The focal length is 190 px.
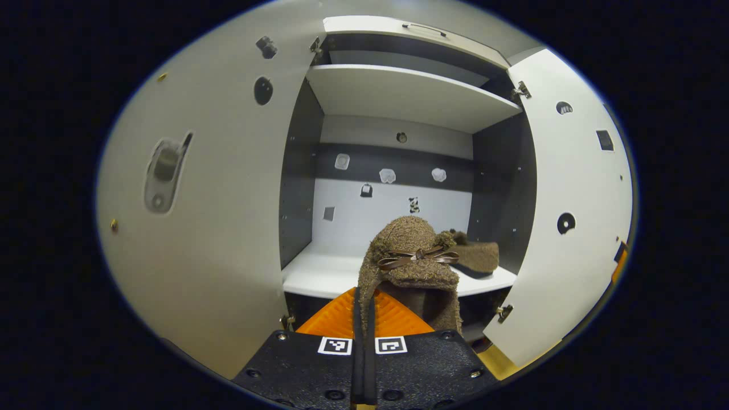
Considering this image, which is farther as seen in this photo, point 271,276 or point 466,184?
point 466,184

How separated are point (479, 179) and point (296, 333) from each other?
57.2 centimetres

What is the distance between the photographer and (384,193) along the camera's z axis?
1.680 feet

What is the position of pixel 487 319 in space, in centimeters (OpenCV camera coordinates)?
(33.6, 34.4, 32.2)

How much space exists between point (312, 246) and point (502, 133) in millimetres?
616

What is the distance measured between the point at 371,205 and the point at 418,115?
325mm

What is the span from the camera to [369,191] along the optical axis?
512 mm

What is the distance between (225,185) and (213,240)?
0.175 ft

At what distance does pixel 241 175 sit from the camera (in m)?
0.144

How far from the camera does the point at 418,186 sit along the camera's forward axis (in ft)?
1.661

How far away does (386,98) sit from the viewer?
0.362 meters

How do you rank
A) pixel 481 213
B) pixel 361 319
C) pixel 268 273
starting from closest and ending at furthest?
pixel 361 319
pixel 268 273
pixel 481 213

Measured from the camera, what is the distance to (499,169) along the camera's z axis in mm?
361

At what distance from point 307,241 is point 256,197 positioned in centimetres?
33.1

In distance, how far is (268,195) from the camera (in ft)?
0.672

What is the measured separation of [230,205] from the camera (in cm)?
13.3

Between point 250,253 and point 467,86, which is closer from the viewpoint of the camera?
point 250,253

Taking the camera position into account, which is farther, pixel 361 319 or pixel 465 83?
pixel 465 83

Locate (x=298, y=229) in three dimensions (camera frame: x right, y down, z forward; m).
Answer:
(-0.153, 0.054, 0.397)

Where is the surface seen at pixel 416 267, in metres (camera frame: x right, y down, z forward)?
(0.037, 0.048, 0.121)

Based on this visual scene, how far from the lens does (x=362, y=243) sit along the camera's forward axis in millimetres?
533

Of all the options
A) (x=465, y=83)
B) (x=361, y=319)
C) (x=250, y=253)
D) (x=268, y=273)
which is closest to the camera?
(x=361, y=319)

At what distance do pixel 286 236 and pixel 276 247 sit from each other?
0.314 feet
